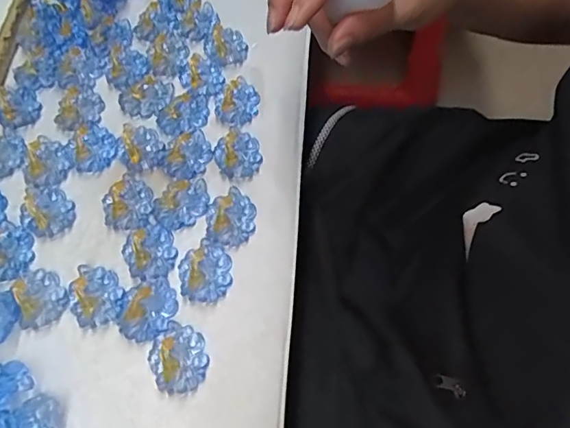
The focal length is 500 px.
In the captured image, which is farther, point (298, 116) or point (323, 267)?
point (323, 267)

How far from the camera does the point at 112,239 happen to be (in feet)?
1.01

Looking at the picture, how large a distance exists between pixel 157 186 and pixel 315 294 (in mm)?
152

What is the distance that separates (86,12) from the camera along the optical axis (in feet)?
1.23

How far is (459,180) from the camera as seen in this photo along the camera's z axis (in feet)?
1.34

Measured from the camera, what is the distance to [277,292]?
294 millimetres

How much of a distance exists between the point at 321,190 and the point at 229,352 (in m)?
0.20

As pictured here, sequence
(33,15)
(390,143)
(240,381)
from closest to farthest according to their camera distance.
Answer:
1. (240,381)
2. (33,15)
3. (390,143)

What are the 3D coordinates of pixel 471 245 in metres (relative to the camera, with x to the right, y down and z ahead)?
(0.106, 0.018, 0.285)

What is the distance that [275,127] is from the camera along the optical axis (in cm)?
34.4

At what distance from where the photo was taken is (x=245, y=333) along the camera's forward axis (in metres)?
0.28

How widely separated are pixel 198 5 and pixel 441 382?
0.32 meters

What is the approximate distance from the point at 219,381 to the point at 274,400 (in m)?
0.03

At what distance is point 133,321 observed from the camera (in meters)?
0.28

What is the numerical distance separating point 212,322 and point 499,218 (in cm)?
17.3

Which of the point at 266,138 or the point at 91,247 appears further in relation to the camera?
the point at 266,138

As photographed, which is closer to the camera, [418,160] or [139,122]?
[139,122]

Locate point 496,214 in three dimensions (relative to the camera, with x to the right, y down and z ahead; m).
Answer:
(0.121, 0.000, 0.286)

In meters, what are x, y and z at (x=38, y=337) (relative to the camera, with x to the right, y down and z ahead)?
(-0.140, 0.070, 0.283)

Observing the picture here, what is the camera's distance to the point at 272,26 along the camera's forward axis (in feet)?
0.88

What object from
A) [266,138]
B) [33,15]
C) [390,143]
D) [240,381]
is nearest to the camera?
[240,381]

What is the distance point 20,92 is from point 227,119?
15.2 cm

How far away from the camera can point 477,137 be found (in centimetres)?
42.7
